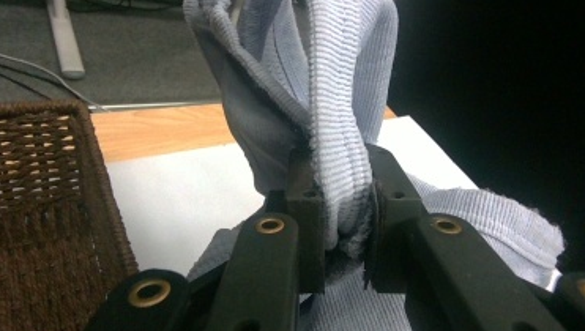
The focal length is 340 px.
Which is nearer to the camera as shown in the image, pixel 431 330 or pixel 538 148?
pixel 431 330

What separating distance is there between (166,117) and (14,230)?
8.73 inches

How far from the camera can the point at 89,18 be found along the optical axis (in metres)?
1.53

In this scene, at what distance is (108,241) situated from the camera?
0.22 meters

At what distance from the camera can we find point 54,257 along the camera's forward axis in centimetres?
28.3

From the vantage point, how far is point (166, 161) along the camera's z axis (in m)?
0.39

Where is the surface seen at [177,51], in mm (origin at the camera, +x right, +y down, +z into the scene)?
(-534, -532, 1606)

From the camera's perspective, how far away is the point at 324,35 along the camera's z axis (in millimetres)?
86

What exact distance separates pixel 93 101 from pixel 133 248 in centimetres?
112.8

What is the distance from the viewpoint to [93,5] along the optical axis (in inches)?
63.26

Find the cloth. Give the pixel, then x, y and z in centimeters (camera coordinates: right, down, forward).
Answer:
(342, 130), at (1.3, -0.9, 8.9)

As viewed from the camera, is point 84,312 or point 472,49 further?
point 472,49

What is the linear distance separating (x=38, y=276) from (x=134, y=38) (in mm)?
1533

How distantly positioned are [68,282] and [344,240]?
274 millimetres

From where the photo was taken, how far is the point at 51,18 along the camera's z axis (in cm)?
140.4

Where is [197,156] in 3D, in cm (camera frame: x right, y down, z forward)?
(-11.2, -1.0, 41.2)

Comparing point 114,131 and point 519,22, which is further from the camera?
point 519,22

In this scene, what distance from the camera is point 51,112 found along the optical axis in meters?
0.24
